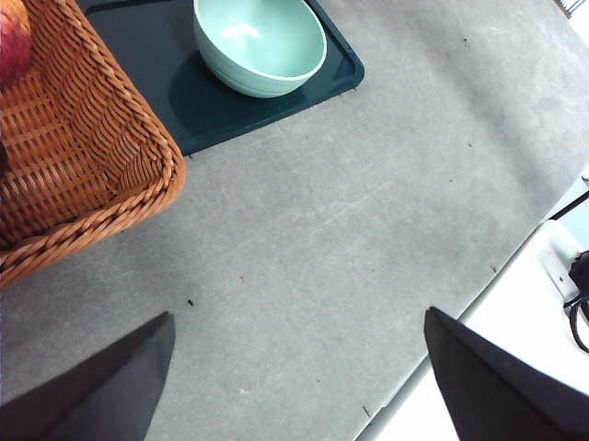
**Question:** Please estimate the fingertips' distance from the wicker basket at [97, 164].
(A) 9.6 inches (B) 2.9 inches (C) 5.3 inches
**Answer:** A

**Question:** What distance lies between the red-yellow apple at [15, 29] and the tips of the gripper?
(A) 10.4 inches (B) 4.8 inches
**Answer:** A

